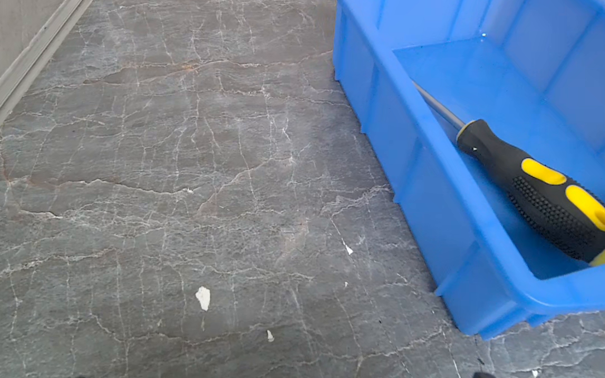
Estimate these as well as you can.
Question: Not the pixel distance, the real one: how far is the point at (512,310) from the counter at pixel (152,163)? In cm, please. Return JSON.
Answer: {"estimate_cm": 18.5}

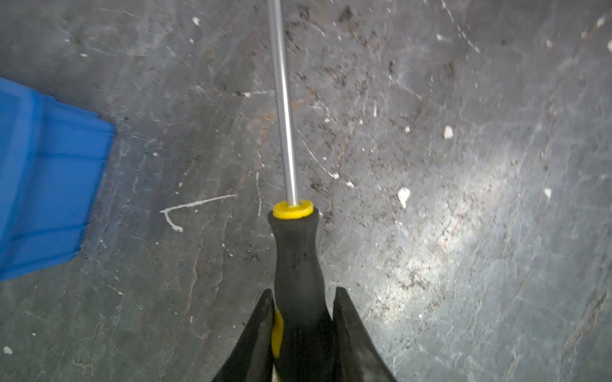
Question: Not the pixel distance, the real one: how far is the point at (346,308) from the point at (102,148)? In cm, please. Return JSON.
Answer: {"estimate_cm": 22.9}

